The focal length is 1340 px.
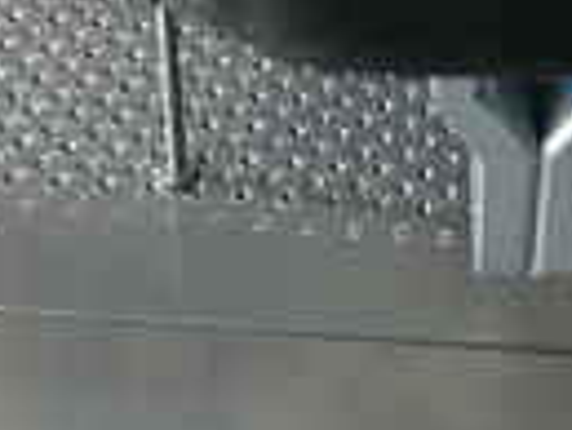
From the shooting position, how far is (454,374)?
542 mm

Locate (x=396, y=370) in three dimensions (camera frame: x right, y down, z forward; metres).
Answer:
(0.045, 0.062, 0.543)

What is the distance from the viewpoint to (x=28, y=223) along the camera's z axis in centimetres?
58.6

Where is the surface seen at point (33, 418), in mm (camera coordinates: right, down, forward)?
(-95, 77, 527)

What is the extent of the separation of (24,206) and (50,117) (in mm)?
52

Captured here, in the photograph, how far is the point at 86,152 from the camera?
611mm

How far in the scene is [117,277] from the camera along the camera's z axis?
1.868 feet

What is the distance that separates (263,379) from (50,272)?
10.2cm

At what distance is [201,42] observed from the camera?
0.66m

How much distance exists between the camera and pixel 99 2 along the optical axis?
0.67 meters

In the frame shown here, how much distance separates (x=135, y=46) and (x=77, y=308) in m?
0.15

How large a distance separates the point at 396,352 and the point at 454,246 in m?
0.06

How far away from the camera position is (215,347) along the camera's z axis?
0.55m

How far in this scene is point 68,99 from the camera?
2.073 ft

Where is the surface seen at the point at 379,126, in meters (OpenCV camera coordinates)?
(0.043, -0.041, 0.626)

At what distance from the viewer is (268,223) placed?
0.59 metres
